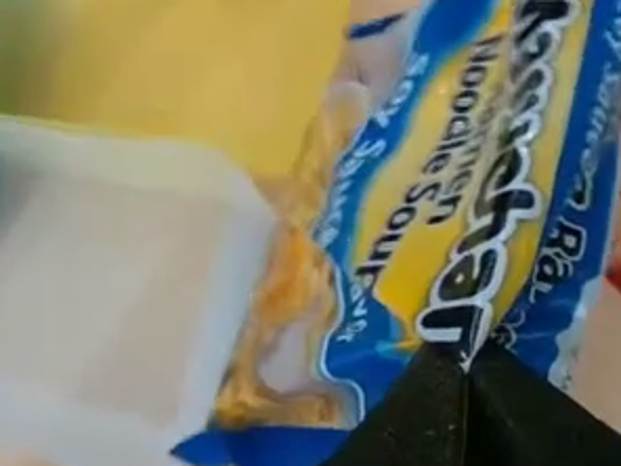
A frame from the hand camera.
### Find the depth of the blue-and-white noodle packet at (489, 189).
10.8 cm.

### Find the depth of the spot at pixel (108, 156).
35.8 cm.

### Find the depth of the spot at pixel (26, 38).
37.2 cm.

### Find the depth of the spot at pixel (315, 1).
34.5 cm.

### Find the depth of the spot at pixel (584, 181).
10.7 cm.

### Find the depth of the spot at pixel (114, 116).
37.5 cm.

